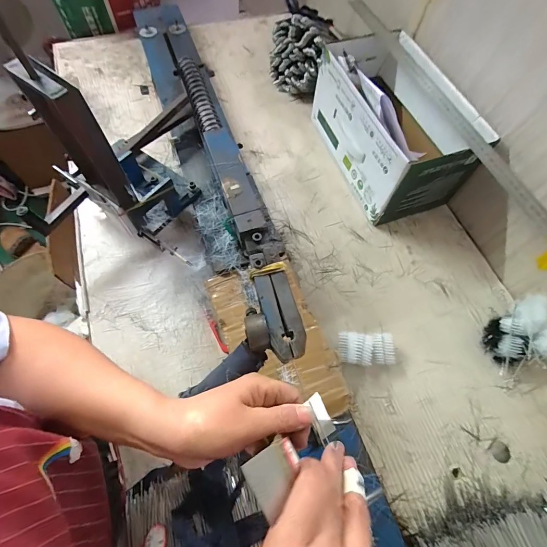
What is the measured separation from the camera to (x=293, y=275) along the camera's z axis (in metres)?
0.439

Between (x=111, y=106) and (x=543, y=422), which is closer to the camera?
(x=543, y=422)

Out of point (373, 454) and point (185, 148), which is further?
point (185, 148)

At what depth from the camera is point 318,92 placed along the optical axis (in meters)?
0.571

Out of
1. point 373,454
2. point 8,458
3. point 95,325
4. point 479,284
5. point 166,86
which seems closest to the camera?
point 8,458

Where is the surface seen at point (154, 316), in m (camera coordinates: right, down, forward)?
(-0.168, 0.062, 0.451)

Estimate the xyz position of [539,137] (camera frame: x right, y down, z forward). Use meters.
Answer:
(0.337, -0.172, 0.404)

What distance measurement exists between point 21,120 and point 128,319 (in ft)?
3.542

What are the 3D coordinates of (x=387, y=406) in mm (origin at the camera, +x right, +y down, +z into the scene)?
(148, 172, 414)

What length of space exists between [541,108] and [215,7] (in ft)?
3.366

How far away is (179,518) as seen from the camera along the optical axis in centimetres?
30.5

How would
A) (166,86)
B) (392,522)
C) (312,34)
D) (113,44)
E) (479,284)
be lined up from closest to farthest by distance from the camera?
1. (392,522)
2. (479,284)
3. (312,34)
4. (166,86)
5. (113,44)

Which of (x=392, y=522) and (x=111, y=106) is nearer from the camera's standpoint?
(x=392, y=522)

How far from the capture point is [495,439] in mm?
401

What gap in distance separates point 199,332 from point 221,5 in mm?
1085

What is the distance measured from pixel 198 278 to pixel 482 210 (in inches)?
18.71

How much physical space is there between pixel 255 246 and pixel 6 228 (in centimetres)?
137.0

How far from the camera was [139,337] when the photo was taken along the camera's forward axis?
0.436m

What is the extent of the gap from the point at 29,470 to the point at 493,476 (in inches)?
18.49

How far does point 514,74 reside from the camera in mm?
420

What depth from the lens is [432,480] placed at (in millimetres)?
379

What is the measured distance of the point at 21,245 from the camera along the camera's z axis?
47.16 inches

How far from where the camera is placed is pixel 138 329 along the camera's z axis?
442 millimetres
